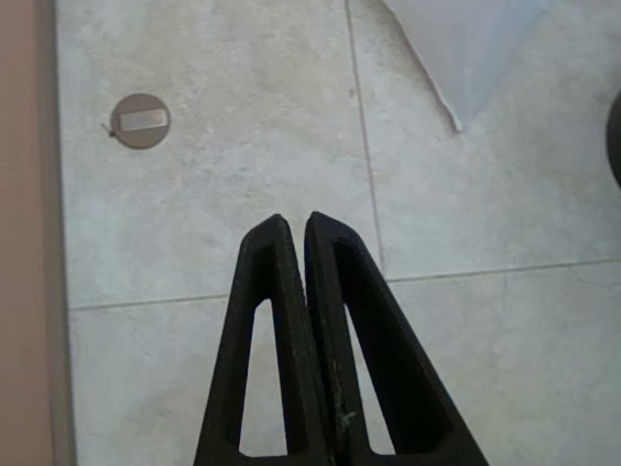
distance camera to the spot at (565, 199) ... 728 millimeters
the spot at (435, 115) depth ... 738 millimeters
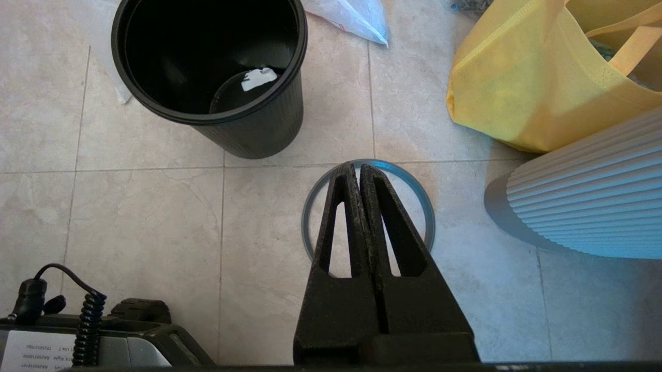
distance camera to the spot at (40, 195) ... 657 millimeters
the black bin located at (258, 134) depth ... 504 millimeters
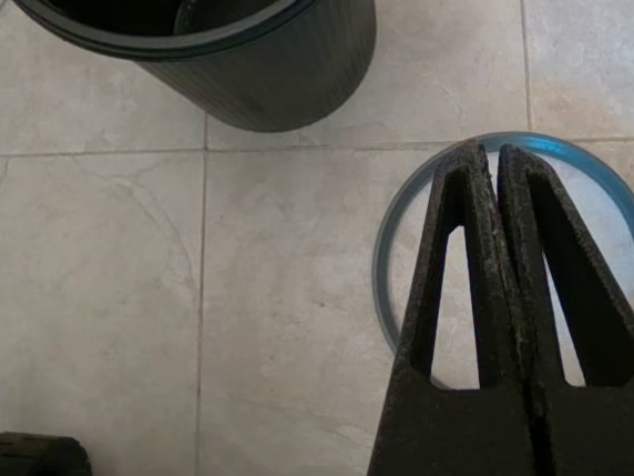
distance camera to the spot at (285, 316) ... 661 millimeters
the spot at (8, 392) depth ... 695 millimeters
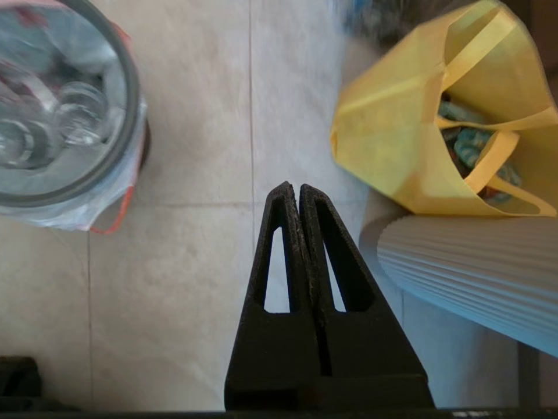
distance camera to the spot at (56, 159) ... 461 millimeters
the spot at (467, 159) depth ... 566 millimeters
